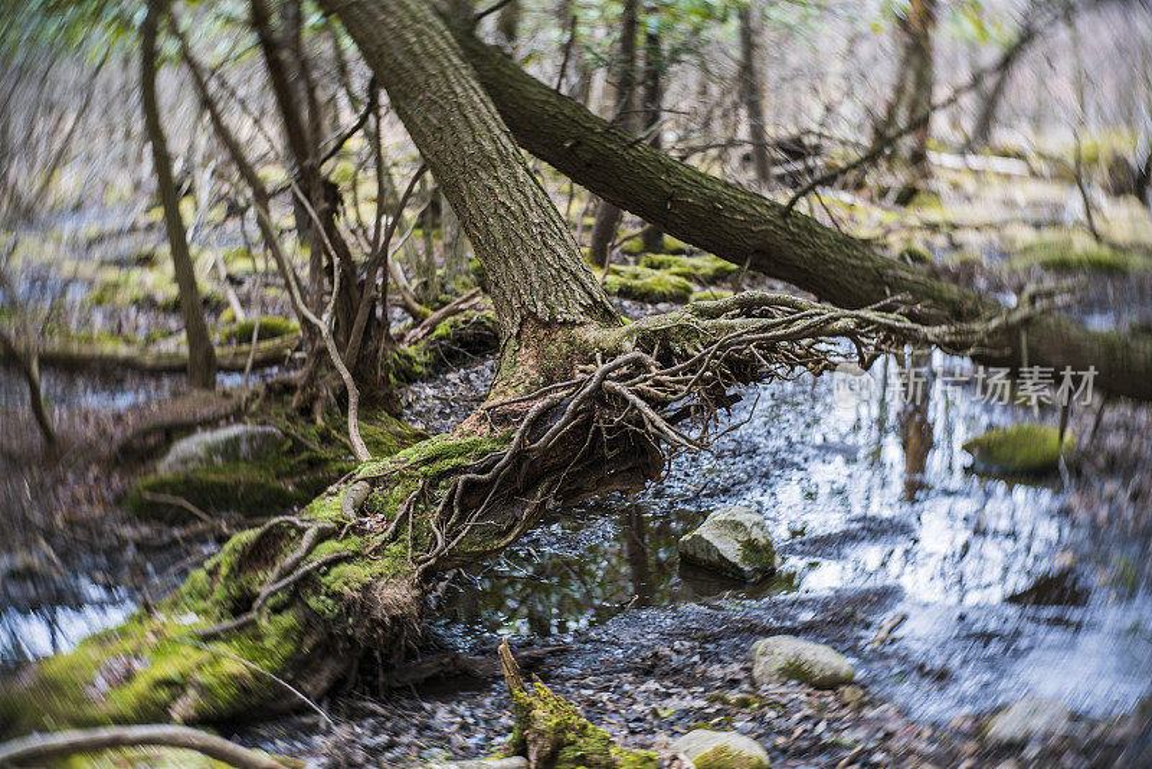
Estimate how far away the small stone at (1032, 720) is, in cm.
310.5
